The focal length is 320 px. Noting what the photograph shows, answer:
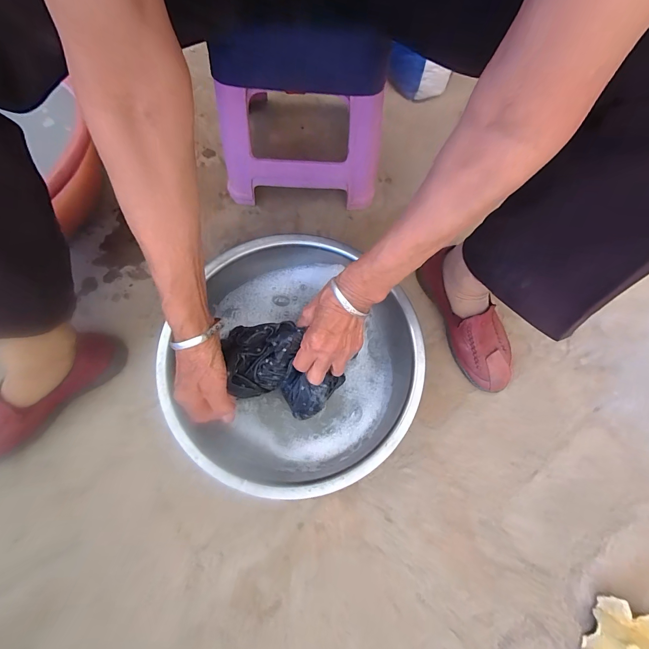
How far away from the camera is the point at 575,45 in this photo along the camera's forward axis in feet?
0.574

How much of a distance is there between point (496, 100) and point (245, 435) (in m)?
0.468

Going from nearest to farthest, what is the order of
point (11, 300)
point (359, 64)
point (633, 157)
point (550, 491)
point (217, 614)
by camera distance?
point (633, 157)
point (11, 300)
point (359, 64)
point (217, 614)
point (550, 491)

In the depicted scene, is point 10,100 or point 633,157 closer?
point 633,157

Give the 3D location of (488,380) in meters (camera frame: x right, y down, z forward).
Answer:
(0.255, 0.088, 0.506)

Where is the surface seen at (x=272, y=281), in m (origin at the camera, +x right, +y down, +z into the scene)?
(-0.086, -0.070, 0.532)

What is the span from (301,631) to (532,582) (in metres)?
0.324

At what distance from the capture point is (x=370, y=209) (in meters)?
0.631

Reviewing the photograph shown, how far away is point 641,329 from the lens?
57.1 cm

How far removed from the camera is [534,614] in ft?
1.450

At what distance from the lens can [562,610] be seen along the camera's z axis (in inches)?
17.49

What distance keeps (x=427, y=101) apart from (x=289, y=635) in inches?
38.63

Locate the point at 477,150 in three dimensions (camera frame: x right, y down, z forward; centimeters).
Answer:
(11.6, -13.2, 24.6)

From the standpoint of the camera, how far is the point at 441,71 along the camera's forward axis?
0.673 m

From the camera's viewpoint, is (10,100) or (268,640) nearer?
(10,100)

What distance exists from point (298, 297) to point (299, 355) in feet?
0.537

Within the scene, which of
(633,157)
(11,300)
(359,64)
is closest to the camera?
(633,157)

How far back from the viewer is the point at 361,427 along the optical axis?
473mm

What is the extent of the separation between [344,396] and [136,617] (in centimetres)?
39.1

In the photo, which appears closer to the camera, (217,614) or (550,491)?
(217,614)

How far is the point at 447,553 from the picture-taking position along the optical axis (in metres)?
0.457

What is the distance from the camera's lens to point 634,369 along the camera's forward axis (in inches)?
21.53

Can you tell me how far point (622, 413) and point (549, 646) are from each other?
1.153ft
